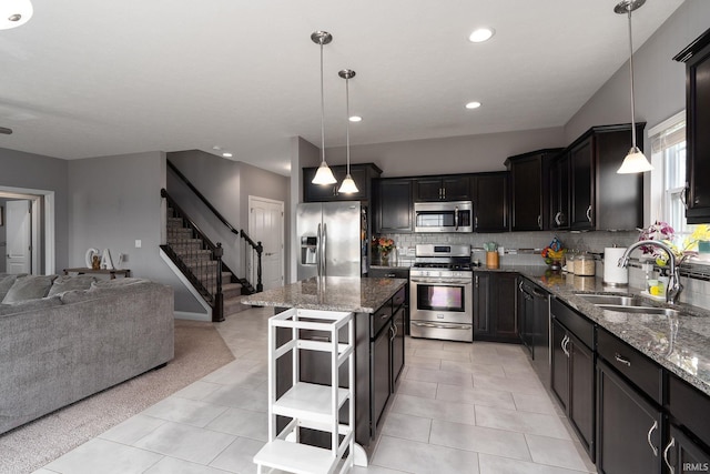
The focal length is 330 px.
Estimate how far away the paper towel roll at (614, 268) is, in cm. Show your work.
Edge pixels: (615, 246), (615, 285)
Real size ≈ 31.1 cm
Apparent size = 285 - 246 = 39 px
Distance from the camera = focal length × real size / apparent size = 330 × 31.1 / 39 = 263.2 cm
